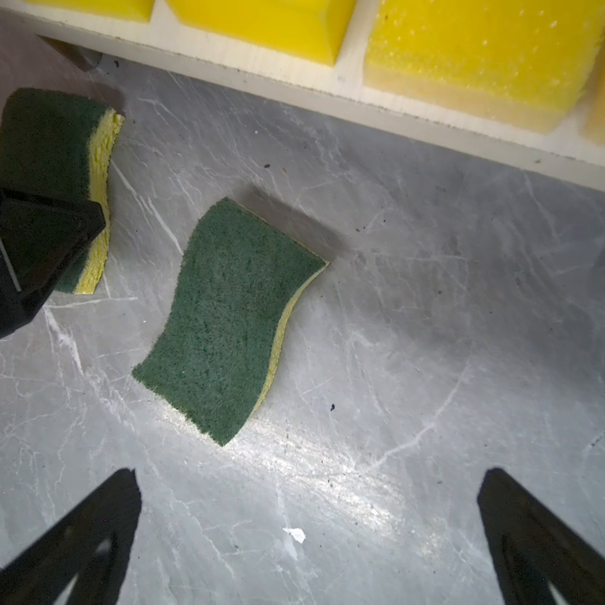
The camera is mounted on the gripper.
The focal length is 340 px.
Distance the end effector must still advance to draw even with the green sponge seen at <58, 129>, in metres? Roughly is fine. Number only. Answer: 0.17
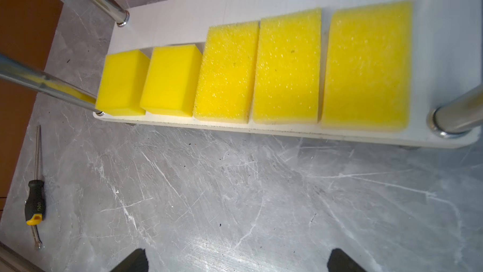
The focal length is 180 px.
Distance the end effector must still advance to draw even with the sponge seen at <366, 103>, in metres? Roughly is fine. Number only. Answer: 0.10
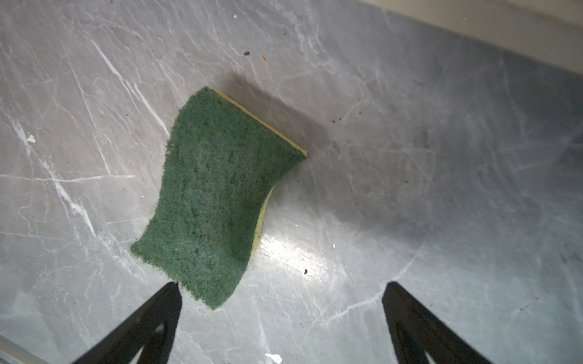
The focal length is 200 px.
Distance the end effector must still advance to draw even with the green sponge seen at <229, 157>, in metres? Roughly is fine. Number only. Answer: 0.04
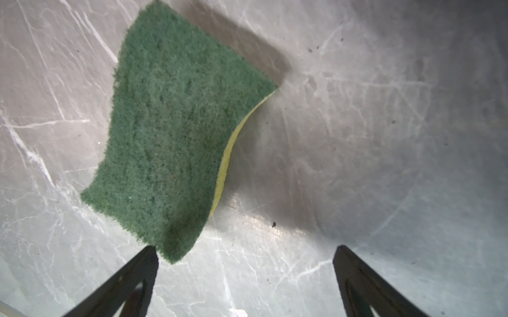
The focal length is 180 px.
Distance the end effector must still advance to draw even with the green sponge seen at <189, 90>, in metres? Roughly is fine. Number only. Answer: 0.03
